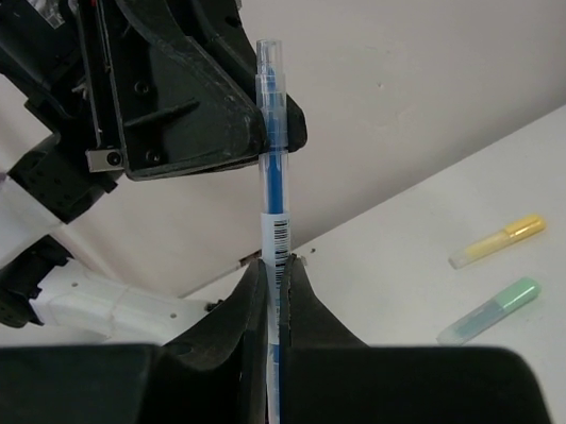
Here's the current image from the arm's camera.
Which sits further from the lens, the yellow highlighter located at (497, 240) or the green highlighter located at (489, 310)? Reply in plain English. The yellow highlighter is further away.
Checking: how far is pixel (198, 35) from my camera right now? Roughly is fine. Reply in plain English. 18 centimetres, roughly.
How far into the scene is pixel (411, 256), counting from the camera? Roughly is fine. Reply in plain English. It's 58 centimetres away.
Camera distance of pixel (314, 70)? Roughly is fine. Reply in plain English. I'd estimate 65 centimetres.
